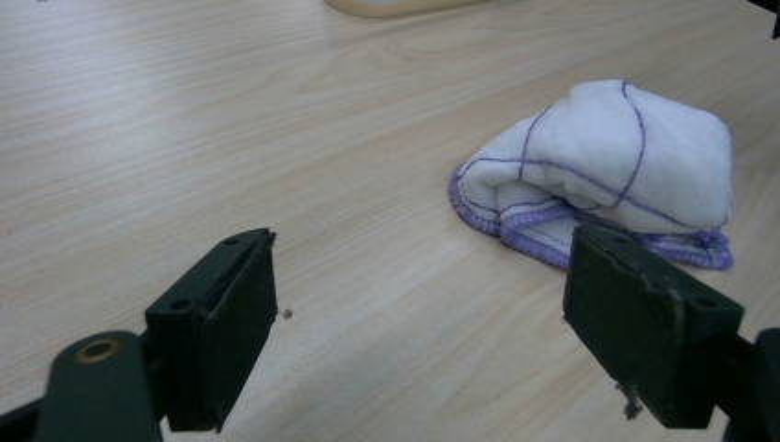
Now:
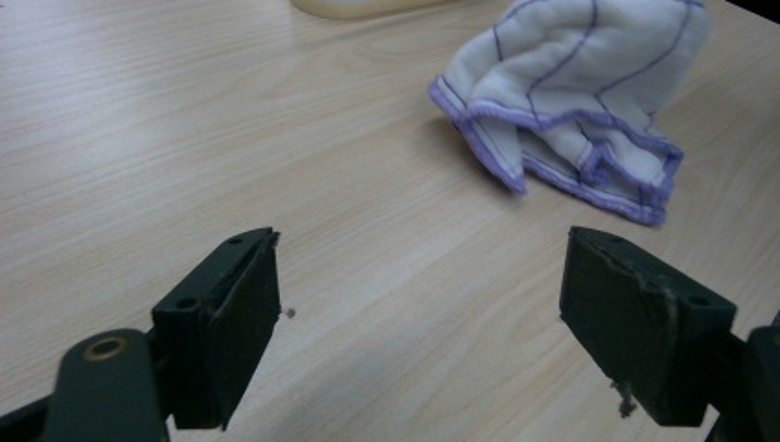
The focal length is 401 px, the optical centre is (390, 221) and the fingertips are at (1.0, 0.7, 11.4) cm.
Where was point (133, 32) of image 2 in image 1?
[172, 26]
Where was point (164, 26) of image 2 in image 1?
[200, 21]
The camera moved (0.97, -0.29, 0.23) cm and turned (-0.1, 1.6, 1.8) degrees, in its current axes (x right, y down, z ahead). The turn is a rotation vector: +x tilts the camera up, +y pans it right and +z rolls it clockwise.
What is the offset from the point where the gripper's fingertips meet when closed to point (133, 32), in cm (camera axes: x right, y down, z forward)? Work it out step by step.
In image 1: (172, 26)
Lens distortion: small
With the camera's turn undone = (172, 26) rotated by (0.1, -1.6, -1.8) degrees = (151, 29)
Shift in x = 151 - 133 = 18 px
Pixels from centre = 151 - 390 = -239 px
Depth = (focal length * move right - pixels from centre * move ahead) / shift = (401 * 0.97 - (-239) * 0.23) / 18 = (388.97 - (-54.97)) / 18 = 443.94 / 18 = 24.7 cm
Right of the camera: about -16.0 cm
Down from the camera: about -11.8 cm
Offset = (right, down, depth) - fingertips = (-16.0, -11.8, 24.7) - (1.0, 0.7, 11.4) = (-17.0, -12.5, 13.3) cm
If I closed now, would that point be between the fingertips? no
